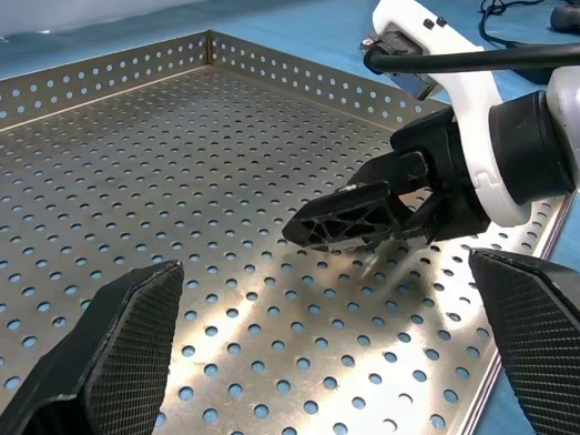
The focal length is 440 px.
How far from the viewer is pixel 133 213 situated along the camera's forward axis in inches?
10.68

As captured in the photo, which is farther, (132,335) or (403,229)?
(403,229)

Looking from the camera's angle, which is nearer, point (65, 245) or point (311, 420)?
point (311, 420)

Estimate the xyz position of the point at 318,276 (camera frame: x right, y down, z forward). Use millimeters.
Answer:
(16, 32, 239)

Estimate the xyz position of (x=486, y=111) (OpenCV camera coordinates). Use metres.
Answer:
(0.082, -0.044, 0.183)

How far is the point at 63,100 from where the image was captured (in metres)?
0.375

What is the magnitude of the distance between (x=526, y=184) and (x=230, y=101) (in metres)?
0.294

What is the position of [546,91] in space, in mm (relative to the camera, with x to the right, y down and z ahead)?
(101, -50, 173)

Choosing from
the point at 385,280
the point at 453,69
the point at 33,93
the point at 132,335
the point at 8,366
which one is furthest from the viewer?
the point at 33,93

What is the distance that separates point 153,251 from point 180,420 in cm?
10.1

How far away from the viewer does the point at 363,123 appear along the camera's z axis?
40.1 cm

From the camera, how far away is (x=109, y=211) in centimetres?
26.9

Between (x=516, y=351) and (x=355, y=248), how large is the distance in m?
0.171

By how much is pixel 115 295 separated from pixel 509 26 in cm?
84.4

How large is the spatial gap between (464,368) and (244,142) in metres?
0.229

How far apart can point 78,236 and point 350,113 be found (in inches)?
10.47

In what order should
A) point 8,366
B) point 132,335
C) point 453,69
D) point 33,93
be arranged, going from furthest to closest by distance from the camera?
1. point 33,93
2. point 8,366
3. point 453,69
4. point 132,335

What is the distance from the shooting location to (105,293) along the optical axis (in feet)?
0.262

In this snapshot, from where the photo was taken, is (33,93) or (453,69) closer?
(453,69)

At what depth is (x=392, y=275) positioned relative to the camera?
243 mm

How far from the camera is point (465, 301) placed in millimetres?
235

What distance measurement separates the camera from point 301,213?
23.3cm

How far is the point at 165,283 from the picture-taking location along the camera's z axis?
9.3cm
